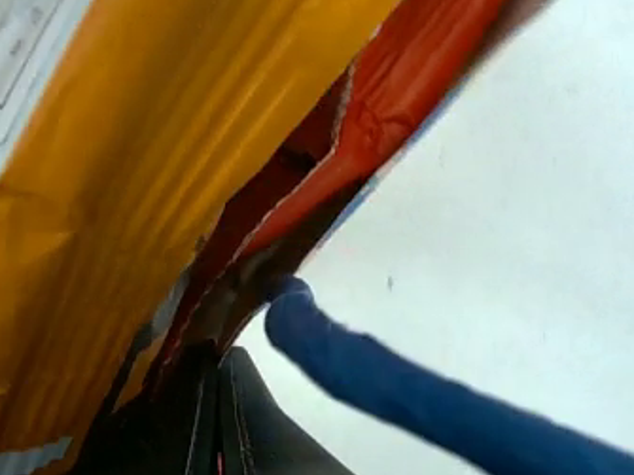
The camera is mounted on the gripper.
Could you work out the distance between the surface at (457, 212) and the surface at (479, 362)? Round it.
9 cm
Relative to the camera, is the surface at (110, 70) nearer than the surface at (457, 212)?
yep
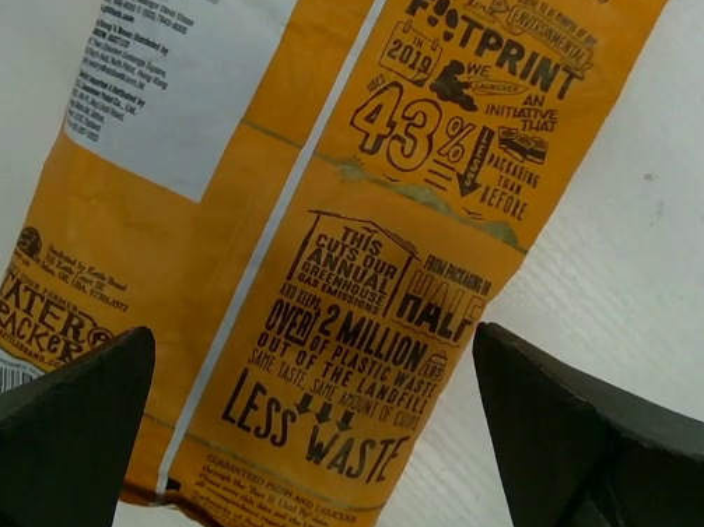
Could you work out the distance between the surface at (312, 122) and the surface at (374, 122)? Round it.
2 cm
